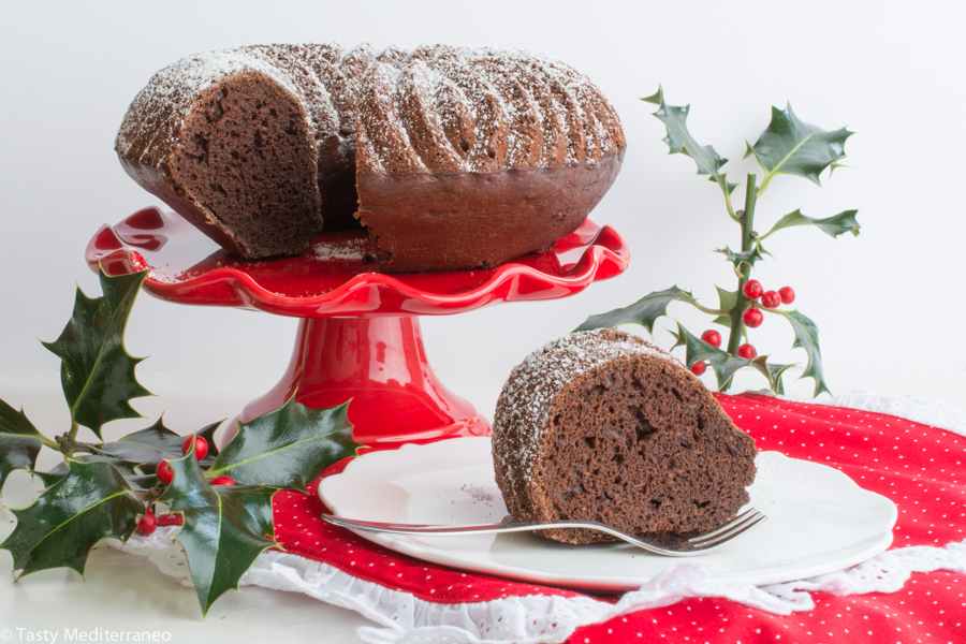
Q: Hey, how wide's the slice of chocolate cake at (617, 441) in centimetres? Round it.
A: 8
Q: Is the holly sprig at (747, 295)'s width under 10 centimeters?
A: No.
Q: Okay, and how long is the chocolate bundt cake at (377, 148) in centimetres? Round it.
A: 22
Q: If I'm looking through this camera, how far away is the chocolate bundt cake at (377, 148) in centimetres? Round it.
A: 57
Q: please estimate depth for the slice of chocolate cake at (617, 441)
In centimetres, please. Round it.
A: 53
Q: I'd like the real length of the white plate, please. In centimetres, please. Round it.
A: 22
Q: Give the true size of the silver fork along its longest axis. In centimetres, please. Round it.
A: 16
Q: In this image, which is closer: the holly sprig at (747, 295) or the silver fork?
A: silver fork
